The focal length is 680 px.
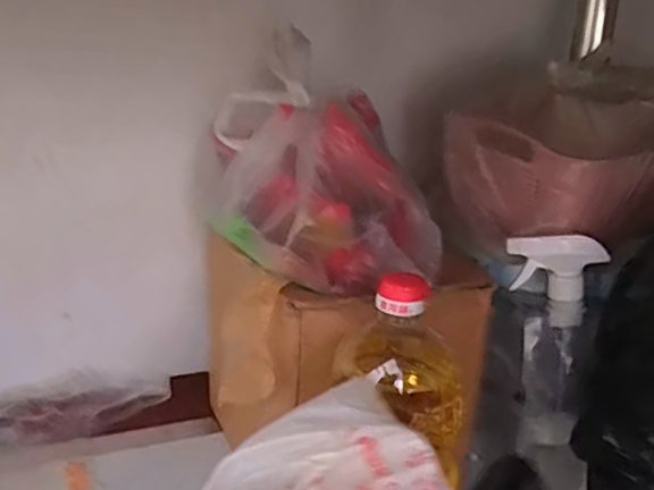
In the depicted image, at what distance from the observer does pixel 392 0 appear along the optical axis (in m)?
0.818

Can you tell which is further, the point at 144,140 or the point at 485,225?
the point at 144,140

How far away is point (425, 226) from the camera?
0.589 meters

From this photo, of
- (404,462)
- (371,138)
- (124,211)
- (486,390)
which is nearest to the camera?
(404,462)

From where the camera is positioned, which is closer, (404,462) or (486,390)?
(404,462)

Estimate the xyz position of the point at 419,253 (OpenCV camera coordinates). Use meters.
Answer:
(0.079, 0.007, 0.586)

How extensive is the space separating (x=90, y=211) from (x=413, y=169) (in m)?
0.419

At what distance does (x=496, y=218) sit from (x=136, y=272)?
466mm

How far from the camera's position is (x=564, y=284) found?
23.91 inches

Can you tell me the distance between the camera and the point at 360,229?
54.9 cm

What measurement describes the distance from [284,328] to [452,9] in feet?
1.641

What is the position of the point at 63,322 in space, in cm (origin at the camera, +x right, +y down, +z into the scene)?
(-32.1, 9.5, 83.3)

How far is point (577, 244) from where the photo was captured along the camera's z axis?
0.595 m

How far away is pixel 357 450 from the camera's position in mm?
353

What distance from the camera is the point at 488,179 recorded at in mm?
651

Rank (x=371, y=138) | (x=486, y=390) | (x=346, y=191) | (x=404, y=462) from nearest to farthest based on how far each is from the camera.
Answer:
(x=404, y=462) < (x=346, y=191) < (x=371, y=138) < (x=486, y=390)

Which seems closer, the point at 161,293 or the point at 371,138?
the point at 371,138

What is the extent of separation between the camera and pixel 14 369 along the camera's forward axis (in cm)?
81.8

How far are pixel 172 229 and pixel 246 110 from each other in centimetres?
34.0

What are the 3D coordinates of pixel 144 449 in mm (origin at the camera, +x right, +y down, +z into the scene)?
(-199, 224, 749)

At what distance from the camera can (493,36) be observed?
0.855 meters

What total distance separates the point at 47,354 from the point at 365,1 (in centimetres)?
57.2

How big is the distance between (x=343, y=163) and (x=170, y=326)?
0.463 meters
